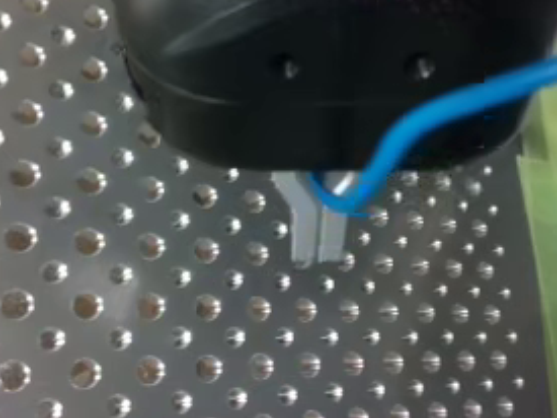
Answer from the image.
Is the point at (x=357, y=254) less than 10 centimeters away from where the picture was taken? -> No.
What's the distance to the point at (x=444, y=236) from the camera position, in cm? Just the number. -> 27.6
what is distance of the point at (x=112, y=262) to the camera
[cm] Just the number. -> 19.7
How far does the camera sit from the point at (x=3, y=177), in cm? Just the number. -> 18.6
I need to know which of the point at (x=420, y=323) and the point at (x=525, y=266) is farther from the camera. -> point at (x=525, y=266)
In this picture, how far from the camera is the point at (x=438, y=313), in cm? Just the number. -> 26.3
